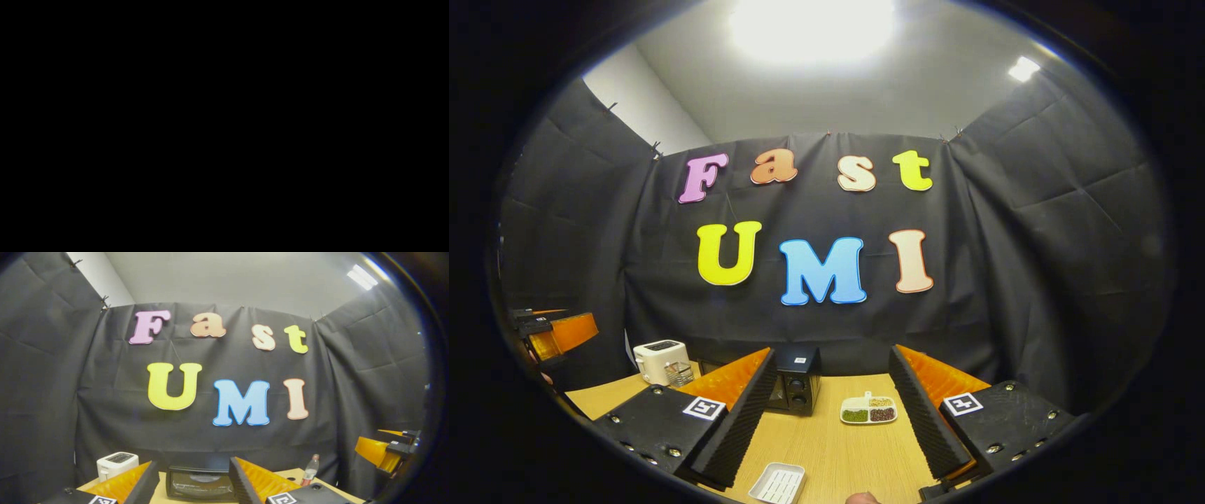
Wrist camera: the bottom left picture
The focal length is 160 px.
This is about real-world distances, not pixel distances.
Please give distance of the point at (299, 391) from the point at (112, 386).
That's roughly 131.5 cm.
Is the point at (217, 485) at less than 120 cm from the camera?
Yes.
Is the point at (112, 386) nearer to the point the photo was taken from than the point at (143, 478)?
No.
